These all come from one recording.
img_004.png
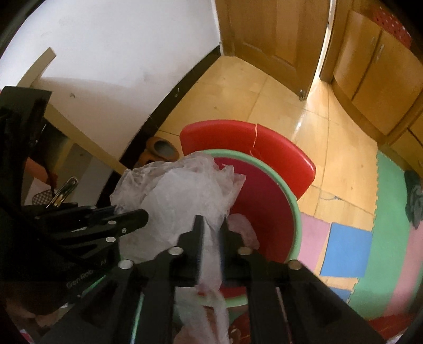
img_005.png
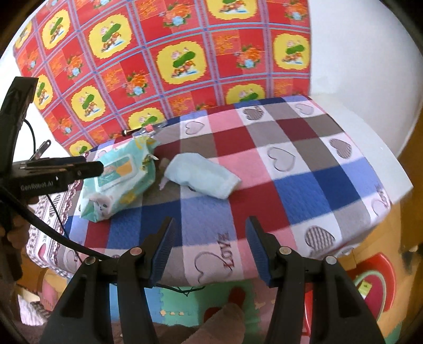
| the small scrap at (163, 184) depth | 28.7 cm. |
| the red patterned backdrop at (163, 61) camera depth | 30.7 cm. |
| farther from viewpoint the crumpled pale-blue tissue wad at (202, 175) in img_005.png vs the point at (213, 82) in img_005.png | The point at (213, 82) in img_005.png. |
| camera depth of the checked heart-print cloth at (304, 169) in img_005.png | 24.3 cm. |
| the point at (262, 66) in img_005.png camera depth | 34.1 cm. |
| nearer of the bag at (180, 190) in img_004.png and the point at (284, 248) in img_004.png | The bag at (180, 190) in img_004.png. |
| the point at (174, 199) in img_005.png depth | 26.1 cm. |
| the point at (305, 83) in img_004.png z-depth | 78.0 cm. |
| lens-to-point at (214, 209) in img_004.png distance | 13.3 cm. |
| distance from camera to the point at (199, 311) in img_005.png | 69.0 cm. |
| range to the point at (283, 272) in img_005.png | 6.4 cm. |
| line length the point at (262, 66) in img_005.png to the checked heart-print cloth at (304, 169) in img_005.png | 29.5 cm. |
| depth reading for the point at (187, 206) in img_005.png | 24.9 cm. |
